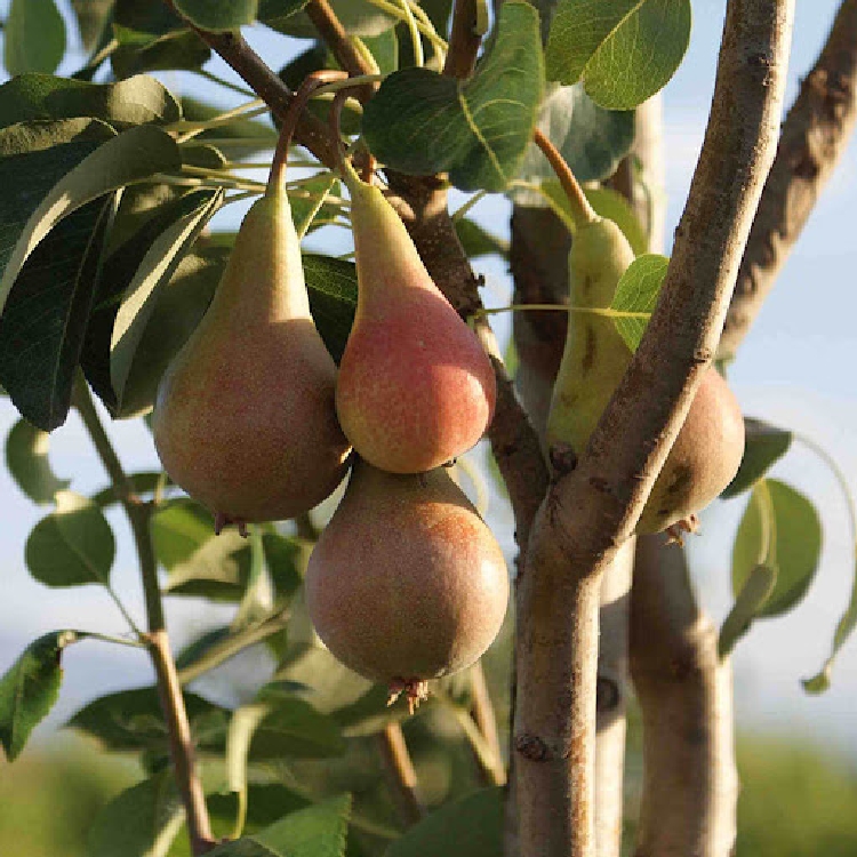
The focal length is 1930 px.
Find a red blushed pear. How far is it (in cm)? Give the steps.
Location: (255, 385)
Endpoints: (246, 520), (269, 189)
Size in the image = √((269 - 246)² + (520 - 189)²) = 332 px
Physical size ≈ 9.0 cm
Distance = focal length × physical size / size in the image = 1930 × 9.0 / 332 = 52.3 cm
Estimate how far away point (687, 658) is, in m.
0.814
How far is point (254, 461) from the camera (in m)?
0.514
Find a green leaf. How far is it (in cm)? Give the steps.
Location: (153, 283)
Endpoints: (117, 409), (206, 190)
Size in the image = √((206 - 117)² + (409 - 190)²) = 236 px
Physical size ≈ 6.8 cm
Distance = focal length × physical size / size in the image = 1930 × 6.8 / 236 = 55.6 cm
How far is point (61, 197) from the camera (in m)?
0.535
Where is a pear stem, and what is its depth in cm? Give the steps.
Location: (293, 123)
Endpoints: (266, 192), (322, 69)
Size in the image = √((322 - 266)² + (192 - 69)²) = 135 px
Physical size ≈ 3.8 cm
Distance = focal length × physical size / size in the image = 1930 × 3.8 / 135 = 54.3 cm
